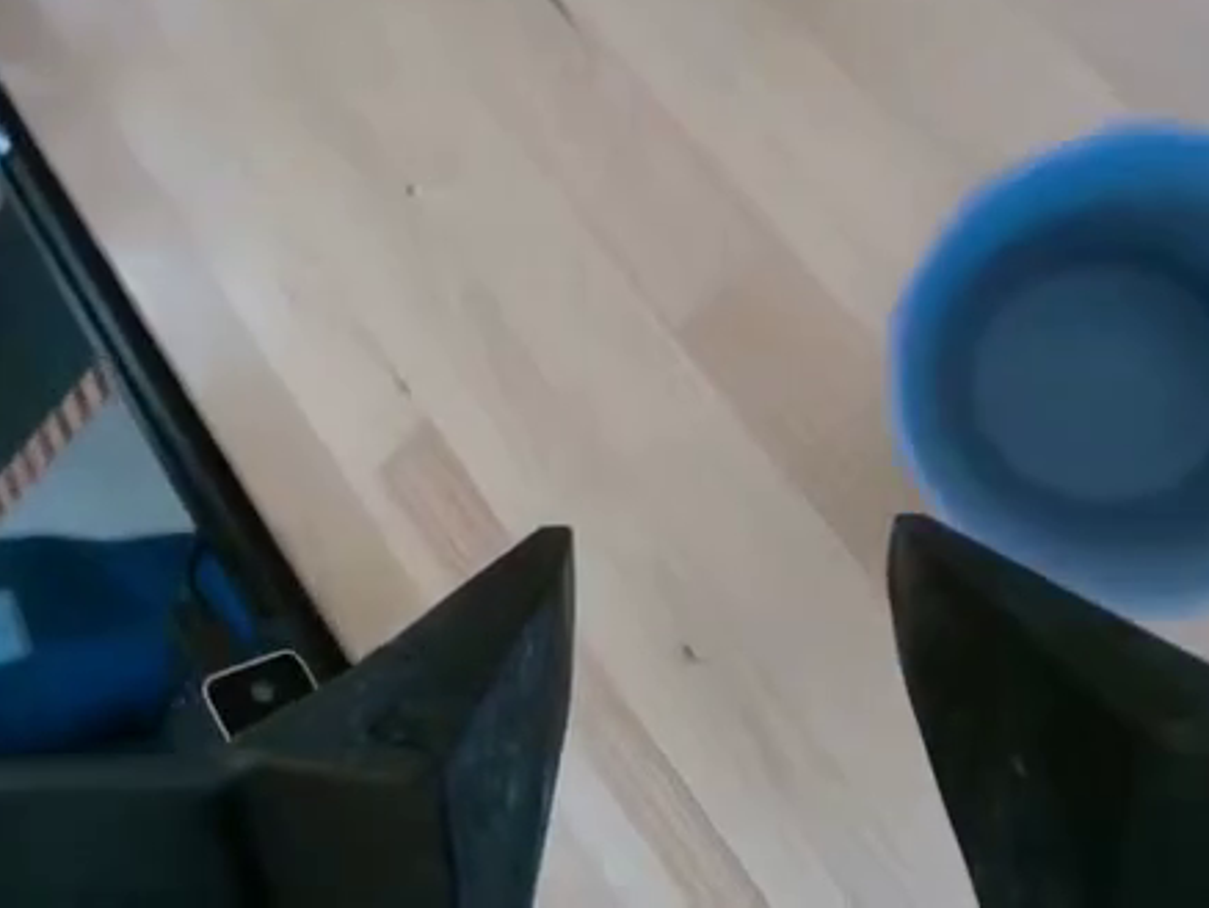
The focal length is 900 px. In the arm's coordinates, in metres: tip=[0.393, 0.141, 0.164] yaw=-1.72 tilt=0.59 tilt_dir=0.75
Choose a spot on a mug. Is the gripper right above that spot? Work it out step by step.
Mug: pixel (1166, 371)
Where the gripper would land: (955, 473)
Error right in the image ≈ 0.052 m
Error up in the image ≈ 0.028 m
Image right, in the arm's axes = (cos(yaw), sin(yaw)) = (cos(-1.72), sin(-1.72)) = (-0.149, -0.989)
Image up, in the arm's axes = (-sin(yaw), cos(yaw)) = (0.989, -0.149)
Move = error right * image right + error up * image up = 0.052 * (-0.149, -0.989) + 0.028 * (0.989, -0.149) = (0.020, -0.056) m
New position = tip + move = (0.393, 0.141) + (0.020, -0.056) = (0.413, 0.085) m
Length of the move = sqrt(0.020^2 + (-0.056)^2) = 0.059 m
Lined up (within 0.02 m)? 0.059 >= 0.02, so no
